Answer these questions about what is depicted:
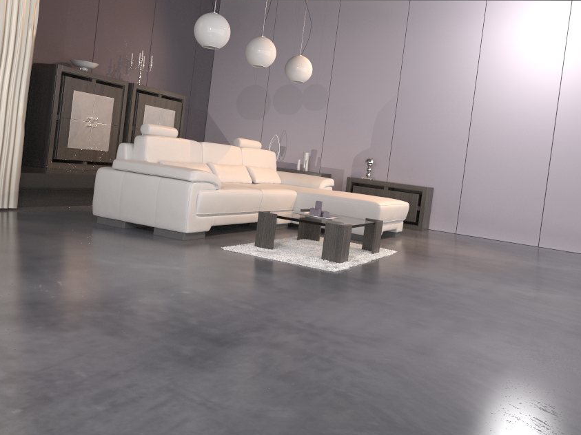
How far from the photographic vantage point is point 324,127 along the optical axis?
28.2 feet

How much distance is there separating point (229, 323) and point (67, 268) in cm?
113

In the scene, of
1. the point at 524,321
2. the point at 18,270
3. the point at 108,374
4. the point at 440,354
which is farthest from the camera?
the point at 524,321

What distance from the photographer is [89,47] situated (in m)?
7.08

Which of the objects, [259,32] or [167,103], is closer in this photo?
[167,103]

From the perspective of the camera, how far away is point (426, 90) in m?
7.92

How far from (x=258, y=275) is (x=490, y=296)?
1.46 metres

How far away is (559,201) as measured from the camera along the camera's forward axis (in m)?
7.29

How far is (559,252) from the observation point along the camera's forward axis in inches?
277

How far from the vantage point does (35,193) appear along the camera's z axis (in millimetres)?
5489

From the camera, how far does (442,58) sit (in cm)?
783

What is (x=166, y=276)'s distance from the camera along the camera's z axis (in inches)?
130

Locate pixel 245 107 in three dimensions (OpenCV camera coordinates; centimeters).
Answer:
(-68, -166, 912)

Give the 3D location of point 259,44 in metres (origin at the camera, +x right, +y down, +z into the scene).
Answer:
(-0.30, -1.65, 5.74)

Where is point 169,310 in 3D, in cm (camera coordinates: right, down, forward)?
(-52, 39, 264)

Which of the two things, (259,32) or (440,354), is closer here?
(440,354)

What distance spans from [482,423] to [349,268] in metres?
2.43

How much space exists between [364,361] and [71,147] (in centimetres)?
518

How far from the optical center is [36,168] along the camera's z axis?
613 cm

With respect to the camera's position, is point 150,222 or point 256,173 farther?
point 256,173

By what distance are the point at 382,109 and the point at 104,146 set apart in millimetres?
3642

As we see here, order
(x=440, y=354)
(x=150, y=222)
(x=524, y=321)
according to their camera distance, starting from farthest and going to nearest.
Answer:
(x=150, y=222) > (x=524, y=321) > (x=440, y=354)

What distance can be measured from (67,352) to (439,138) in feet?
21.7
